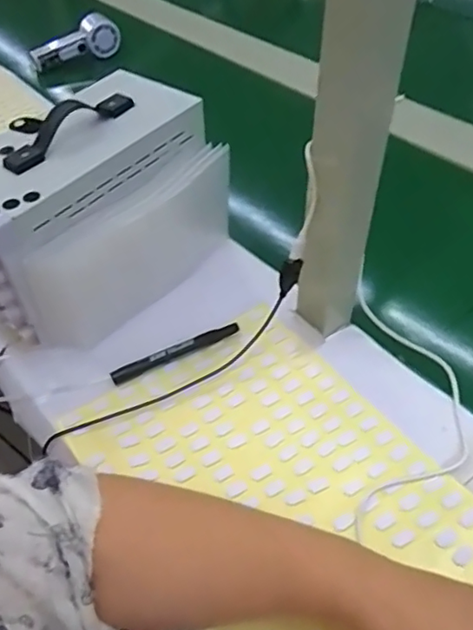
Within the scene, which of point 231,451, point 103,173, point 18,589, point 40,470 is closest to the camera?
point 18,589

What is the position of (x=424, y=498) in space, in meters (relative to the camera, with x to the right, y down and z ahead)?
(0.144, 0.142, 0.449)

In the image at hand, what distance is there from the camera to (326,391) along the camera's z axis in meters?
0.519

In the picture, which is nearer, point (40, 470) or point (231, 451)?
point (40, 470)

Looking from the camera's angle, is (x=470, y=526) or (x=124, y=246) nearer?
(x=470, y=526)

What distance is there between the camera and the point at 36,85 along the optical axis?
1.053 meters

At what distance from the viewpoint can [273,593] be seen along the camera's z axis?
1.134 ft

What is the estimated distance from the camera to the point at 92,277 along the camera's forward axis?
0.543m

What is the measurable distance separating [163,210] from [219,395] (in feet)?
0.589

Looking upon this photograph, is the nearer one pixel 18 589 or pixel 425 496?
pixel 18 589

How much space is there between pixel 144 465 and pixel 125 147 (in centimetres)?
29.6

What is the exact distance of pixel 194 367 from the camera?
54.0 cm

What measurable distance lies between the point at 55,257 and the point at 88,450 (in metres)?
0.174

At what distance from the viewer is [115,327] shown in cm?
60.1

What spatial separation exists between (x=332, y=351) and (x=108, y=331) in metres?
0.232

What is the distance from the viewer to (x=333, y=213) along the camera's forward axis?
0.472 meters

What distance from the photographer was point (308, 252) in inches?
19.57

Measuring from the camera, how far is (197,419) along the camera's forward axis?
0.502 m

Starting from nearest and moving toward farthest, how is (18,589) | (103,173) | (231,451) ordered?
(18,589) → (231,451) → (103,173)

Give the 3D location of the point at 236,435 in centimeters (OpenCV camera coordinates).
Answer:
(-0.1, 10.5, 49.1)

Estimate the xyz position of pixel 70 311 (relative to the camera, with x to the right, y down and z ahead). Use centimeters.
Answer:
(-16.7, -0.3, 56.0)

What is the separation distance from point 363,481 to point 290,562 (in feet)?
0.432

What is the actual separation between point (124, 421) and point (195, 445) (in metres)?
0.069
